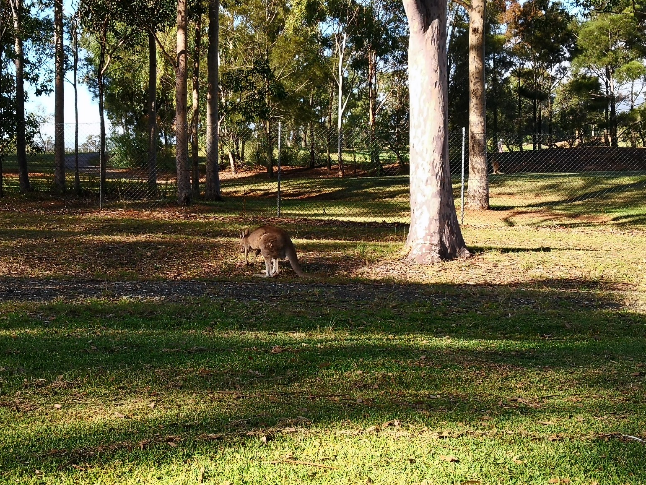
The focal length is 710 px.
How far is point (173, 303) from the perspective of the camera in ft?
28.0

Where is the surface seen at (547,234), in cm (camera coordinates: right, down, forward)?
(520, -19, 1676)

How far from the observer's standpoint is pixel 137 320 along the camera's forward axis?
7559mm

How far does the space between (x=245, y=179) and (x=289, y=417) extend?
116 feet

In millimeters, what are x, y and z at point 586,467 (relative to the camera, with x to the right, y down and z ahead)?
(1469, 1256, 4043)

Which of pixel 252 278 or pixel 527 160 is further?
pixel 527 160

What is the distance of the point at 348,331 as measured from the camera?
24.4ft

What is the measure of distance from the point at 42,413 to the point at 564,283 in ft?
27.8

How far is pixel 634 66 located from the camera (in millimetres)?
48997

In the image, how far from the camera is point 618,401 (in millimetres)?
5235

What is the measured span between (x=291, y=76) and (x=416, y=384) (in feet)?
117

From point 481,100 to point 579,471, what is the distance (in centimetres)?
1910

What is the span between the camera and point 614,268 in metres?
12.1

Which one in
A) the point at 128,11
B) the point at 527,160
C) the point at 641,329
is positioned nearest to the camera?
the point at 641,329

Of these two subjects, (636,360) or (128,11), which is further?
(128,11)

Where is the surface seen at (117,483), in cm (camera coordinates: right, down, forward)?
(-105, 123, 358)

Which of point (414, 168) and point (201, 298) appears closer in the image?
point (201, 298)

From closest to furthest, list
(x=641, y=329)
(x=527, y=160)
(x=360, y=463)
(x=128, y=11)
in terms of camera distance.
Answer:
(x=360, y=463), (x=641, y=329), (x=128, y=11), (x=527, y=160)

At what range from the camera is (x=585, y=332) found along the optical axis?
25.9ft

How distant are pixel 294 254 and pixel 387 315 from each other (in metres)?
2.96

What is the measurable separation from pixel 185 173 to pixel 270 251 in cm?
1072

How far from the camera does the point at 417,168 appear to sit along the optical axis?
12.8 m

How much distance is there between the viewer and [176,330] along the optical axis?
7178 mm
